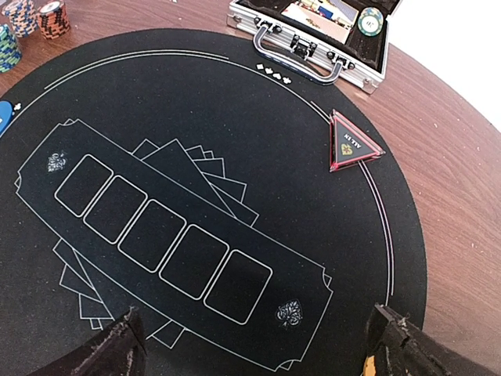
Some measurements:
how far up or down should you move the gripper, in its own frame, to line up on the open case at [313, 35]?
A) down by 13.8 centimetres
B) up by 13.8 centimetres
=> B)
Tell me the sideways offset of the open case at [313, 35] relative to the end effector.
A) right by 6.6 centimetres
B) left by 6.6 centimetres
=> A)
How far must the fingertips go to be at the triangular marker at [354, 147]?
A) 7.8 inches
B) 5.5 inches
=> A)
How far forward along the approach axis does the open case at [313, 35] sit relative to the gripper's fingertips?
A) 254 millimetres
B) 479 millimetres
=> A)
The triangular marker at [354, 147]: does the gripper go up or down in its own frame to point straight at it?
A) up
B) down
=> A)
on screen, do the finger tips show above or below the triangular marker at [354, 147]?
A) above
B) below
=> B)
